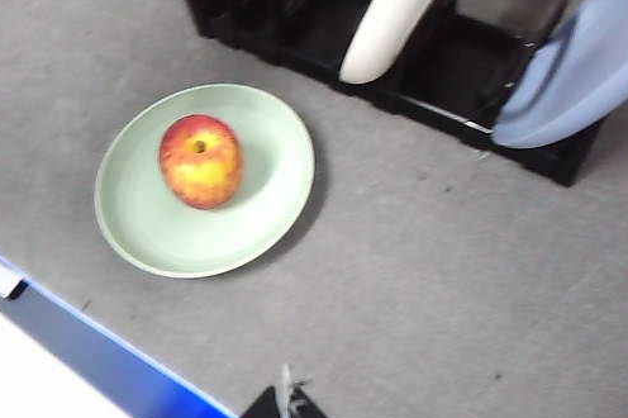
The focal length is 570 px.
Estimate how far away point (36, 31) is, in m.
0.645
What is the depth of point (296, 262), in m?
0.487
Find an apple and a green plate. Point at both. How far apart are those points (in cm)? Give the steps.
Apple: pixel (200, 150), depth ≈ 47.2 cm
Green plate: pixel (171, 238), depth ≈ 50.8 cm
Gap in the image plane ≈ 7.7 cm
Depth gap = 50.8 - 47.2 = 3.6 cm
Straight-line distance = sqrt(gap in the image plane^2 + depth gap^2) = sqrt(7.7^2 + 3.6^2) = 8.5 cm
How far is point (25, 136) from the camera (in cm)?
58.8
